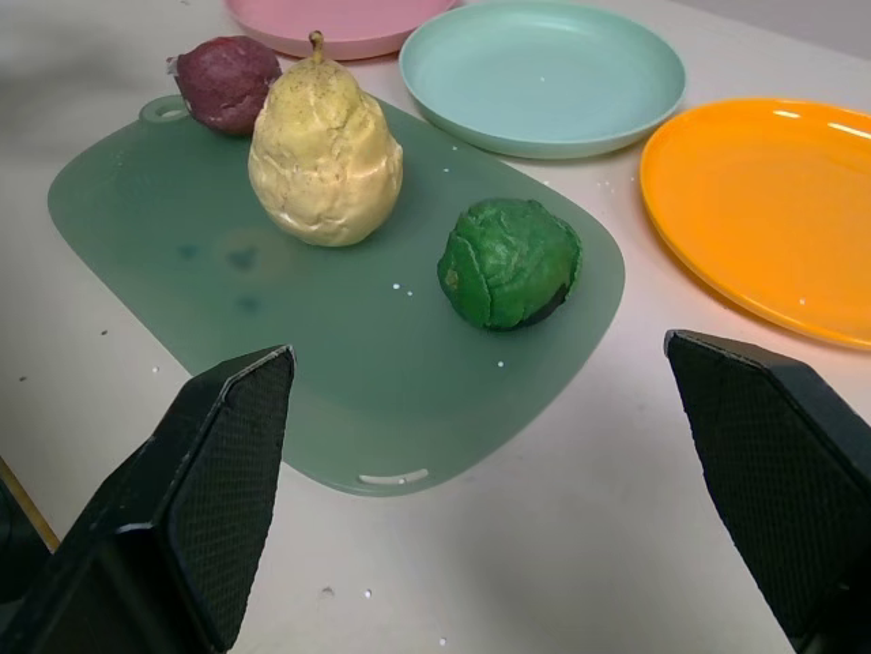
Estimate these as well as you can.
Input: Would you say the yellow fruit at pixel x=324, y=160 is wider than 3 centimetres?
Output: Yep.
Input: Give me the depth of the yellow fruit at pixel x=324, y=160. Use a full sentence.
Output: Seen from the camera, the yellow fruit at pixel x=324, y=160 lies at a depth of 23.1 centimetres.
